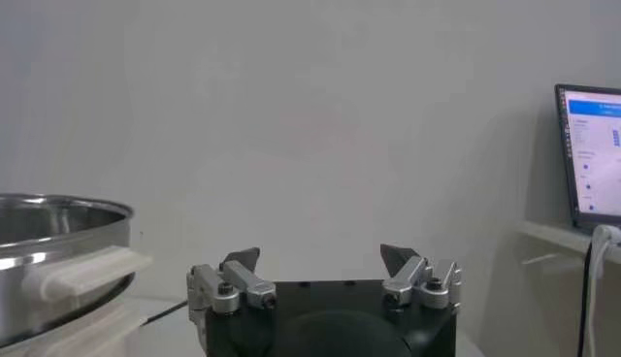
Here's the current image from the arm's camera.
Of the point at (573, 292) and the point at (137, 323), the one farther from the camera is the point at (573, 292).
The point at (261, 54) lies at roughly 59.5cm from the camera.
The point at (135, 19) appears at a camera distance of 60.6cm.
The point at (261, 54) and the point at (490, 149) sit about 45.9cm from each other.
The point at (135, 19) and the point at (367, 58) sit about 44.8cm from each other.
